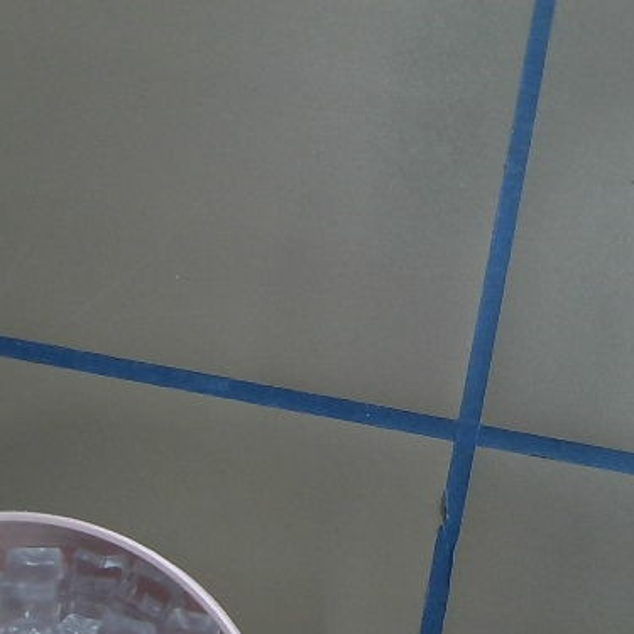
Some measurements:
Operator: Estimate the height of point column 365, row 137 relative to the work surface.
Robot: 0.0 cm
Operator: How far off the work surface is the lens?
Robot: 37.2 cm
